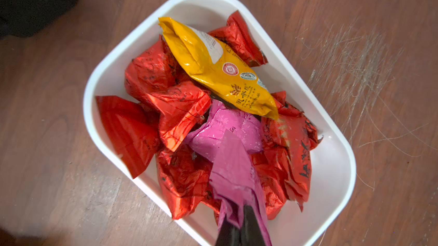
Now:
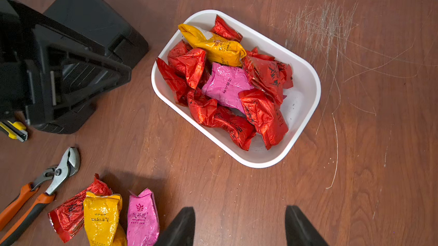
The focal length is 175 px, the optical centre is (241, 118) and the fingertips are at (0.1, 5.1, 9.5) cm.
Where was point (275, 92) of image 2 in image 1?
[305, 191]
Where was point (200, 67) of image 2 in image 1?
[192, 117]
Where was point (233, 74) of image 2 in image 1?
[240, 123]
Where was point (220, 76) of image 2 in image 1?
[219, 123]
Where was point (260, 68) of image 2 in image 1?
[291, 144]
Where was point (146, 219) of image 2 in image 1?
out of view
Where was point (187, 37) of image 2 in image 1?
[177, 54]
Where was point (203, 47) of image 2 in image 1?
[206, 86]
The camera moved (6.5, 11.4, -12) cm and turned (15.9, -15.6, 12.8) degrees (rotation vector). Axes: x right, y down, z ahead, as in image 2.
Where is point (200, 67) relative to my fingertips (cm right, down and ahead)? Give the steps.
Match in image 1: (192, 117)
Lens distortion: small
Without the rotation = (192, 117) rotated by (-15.9, 15.6, -12.8) degrees = (246, 172)
Parallax in y = 172 - 67 = 105 px
Pixels from centre = 172 - 118 = 54 px
Depth = (focal length * move down - pixels from centre * move ahead) / parallax = (175 * 11.4 - 54 * (-12)) / 105 = (1995 - (-648)) / 105 = 2643 / 105 = 25.2 cm
Right of the camera ~ -5.8 cm
Down from the camera ~ -6.9 cm
From the fingertips = (right, down, depth) - fingertips = (-5.8, -6.9, 25.2) - (0.1, 5.1, 9.5) = (-5.9, -12.0, 15.7) cm
If I closed now, would that point be between the fingertips? no
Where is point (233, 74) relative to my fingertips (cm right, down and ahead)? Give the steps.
Match in image 1: (240, 123)
Lens distortion: small
Without the rotation = (240, 123) rotated by (-15.9, 15.6, -12.8) degrees = (297, 169)
Parallax in y = 169 - 74 = 95 px
Pixels from centre = 169 - 118 = 51 px
Depth = (focal length * move down - pixels from centre * move ahead) / parallax = (175 * 11.4 - 51 * (-12)) / 95 = (1995 - (-612)) / 95 = 2607 / 95 = 27.4 cm
Right of the camera ~ -1.3 cm
Down from the camera ~ -6.5 cm
From the fingertips = (right, down, depth) - fingertips = (-1.3, -6.5, 27.4) - (0.1, 5.1, 9.5) = (-1.4, -11.6, 17.9) cm
If I closed now, would that point be between the fingertips? no
